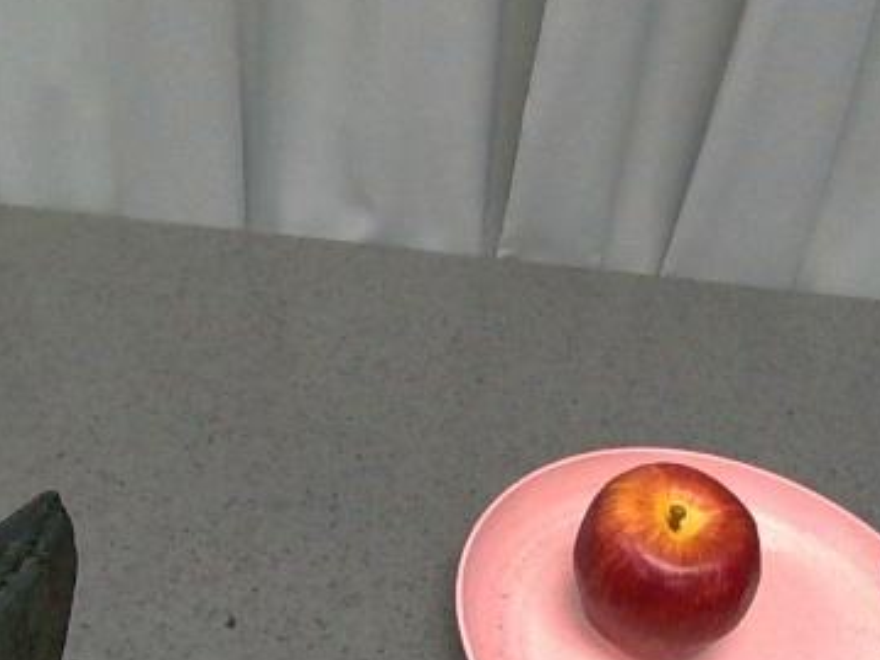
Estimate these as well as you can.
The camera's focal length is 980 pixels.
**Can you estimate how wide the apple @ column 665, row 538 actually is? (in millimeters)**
82 mm.

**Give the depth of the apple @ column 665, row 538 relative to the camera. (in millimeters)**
408 mm.

